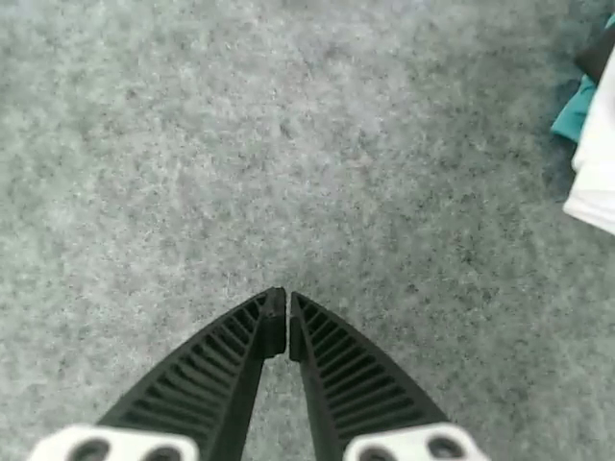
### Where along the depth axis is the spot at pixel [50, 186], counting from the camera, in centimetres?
14.4 cm

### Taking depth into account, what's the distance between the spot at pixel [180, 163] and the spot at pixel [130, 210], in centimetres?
2.2 cm

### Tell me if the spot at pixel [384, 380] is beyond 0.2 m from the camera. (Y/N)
N

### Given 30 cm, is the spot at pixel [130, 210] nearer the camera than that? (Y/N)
Y

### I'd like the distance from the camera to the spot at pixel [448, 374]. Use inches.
5.4 in

